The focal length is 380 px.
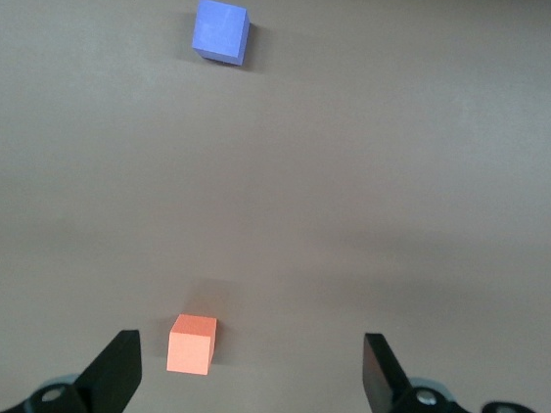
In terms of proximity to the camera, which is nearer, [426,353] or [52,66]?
[52,66]

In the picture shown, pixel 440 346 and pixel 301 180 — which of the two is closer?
pixel 301 180

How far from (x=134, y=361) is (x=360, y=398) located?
1.930ft

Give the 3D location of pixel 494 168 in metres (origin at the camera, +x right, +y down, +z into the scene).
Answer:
(0.331, -0.057, 0.563)

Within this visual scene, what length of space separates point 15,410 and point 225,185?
468 millimetres

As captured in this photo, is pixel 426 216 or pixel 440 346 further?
pixel 440 346

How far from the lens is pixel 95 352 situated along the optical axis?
620 millimetres

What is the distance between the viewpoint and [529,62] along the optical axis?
53.4cm

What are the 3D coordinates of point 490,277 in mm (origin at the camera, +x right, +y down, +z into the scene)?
(343, 113, 596)

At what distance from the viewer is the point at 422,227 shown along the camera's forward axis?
58.0 centimetres

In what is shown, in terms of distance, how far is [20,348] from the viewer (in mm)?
618

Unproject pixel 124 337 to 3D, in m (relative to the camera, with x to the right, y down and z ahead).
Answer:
(-0.056, 0.049, 0.142)

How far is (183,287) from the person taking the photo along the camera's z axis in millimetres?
598

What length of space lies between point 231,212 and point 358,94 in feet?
0.84

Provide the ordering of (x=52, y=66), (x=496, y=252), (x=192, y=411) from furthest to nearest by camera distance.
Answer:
1. (x=192, y=411)
2. (x=496, y=252)
3. (x=52, y=66)

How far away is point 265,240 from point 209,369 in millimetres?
240

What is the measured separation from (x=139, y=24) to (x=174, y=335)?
44.4 centimetres

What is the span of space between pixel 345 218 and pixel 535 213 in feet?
0.97

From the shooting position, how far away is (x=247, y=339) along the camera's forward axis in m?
0.62

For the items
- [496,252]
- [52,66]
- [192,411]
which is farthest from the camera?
[192,411]

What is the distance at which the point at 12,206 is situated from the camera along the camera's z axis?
0.57 metres

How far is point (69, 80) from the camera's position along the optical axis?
53.8 cm

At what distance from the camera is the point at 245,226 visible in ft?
1.90
